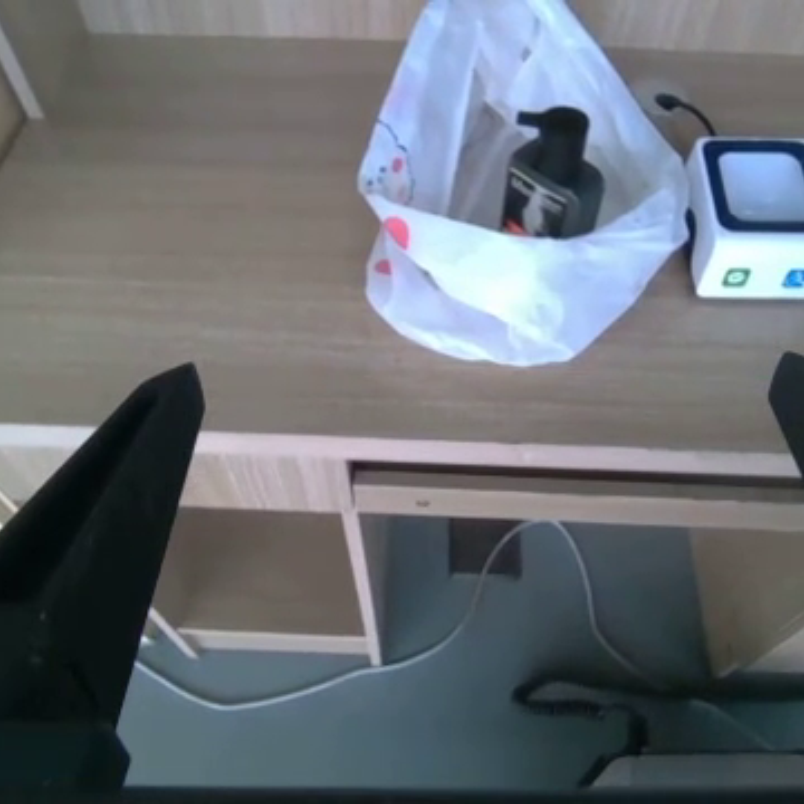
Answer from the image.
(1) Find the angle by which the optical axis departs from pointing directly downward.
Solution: 35°.
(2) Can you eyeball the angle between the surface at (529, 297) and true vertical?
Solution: 31°.
